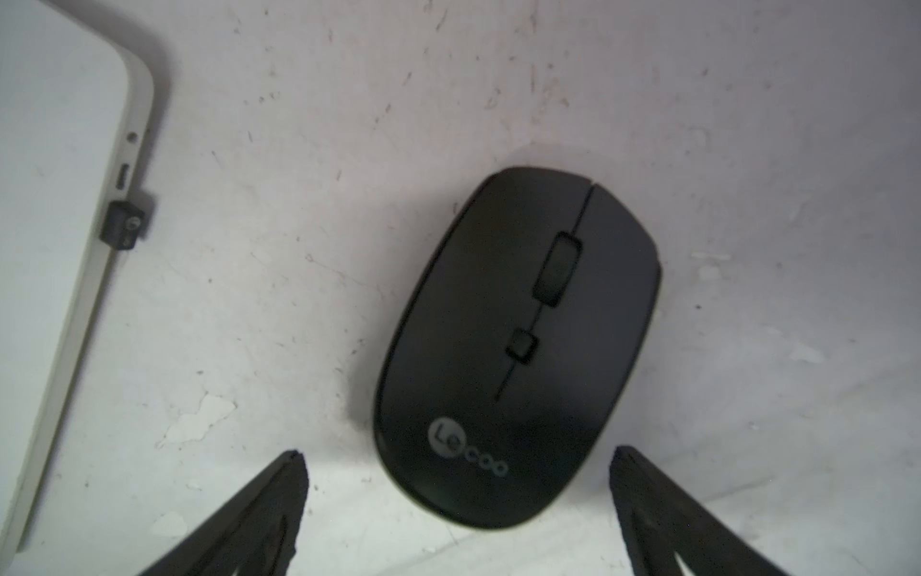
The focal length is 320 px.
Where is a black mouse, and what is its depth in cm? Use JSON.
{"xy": [513, 353], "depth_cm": 7.9}
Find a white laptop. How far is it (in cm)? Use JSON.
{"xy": [75, 87], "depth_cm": 9.7}
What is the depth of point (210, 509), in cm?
12.7
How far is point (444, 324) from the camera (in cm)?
8.1
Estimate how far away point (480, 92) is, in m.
0.096
